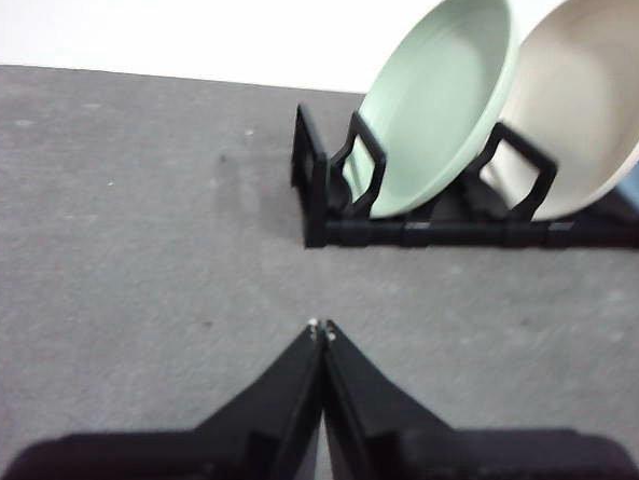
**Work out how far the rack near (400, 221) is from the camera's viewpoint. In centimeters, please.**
roughly 40.0 cm

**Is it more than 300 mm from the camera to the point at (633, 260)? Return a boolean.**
true

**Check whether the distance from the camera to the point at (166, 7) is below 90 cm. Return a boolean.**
true

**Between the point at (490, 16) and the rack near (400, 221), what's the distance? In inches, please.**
roughly 6.7 in

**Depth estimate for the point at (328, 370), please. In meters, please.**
roughly 0.106 m

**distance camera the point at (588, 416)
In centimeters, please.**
roughly 28.0 cm

